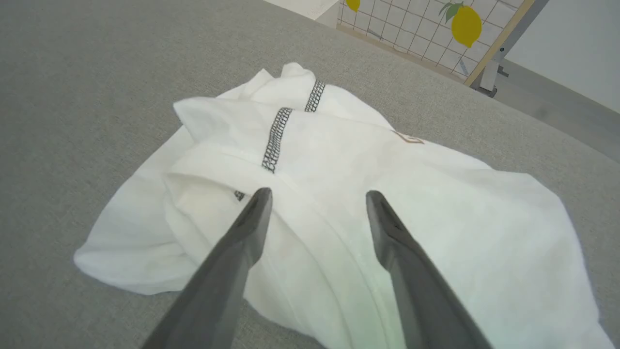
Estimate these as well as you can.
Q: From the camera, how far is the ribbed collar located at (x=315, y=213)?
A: Looks like 0.126 metres.
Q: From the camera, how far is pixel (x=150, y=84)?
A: Looks like 0.236 metres.
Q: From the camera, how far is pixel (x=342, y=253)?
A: Looks like 0.120 metres.
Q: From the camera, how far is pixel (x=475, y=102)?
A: Looks like 0.260 metres.
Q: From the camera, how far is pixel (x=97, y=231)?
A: Looks like 0.160 metres.
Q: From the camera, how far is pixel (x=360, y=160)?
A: Looks like 0.148 metres.
